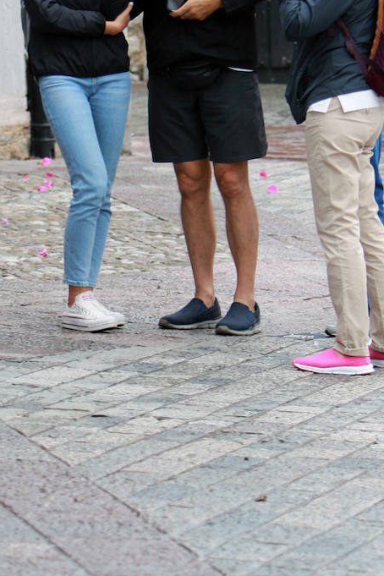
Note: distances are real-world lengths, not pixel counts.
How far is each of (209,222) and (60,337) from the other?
0.74 meters

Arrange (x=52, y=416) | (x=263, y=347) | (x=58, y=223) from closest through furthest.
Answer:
1. (x=52, y=416)
2. (x=263, y=347)
3. (x=58, y=223)

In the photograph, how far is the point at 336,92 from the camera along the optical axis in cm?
994

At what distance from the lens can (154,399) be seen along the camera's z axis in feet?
30.8

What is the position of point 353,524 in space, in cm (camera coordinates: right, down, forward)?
(37, 54, 726)

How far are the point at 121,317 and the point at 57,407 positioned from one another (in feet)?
7.44

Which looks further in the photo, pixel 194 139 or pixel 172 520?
pixel 194 139

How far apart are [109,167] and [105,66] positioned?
42 cm

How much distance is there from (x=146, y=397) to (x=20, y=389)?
1.36 ft

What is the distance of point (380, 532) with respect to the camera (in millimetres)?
7177

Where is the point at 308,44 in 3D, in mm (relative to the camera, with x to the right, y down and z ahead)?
(375, -785, 10137)

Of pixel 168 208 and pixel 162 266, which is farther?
pixel 168 208

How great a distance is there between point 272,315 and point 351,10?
88.2 inches

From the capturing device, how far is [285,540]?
277 inches

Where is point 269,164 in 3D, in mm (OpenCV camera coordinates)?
(479, -764, 19487)

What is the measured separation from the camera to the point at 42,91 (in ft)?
37.5

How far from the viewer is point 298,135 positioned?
21.9 m

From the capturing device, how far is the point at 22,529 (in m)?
7.07

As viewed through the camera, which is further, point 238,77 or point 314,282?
point 314,282

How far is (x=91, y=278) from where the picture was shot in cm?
1136

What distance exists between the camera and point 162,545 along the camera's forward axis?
22.7ft

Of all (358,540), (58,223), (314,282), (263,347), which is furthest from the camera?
(58,223)

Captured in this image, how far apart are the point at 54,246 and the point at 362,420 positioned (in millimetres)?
5890
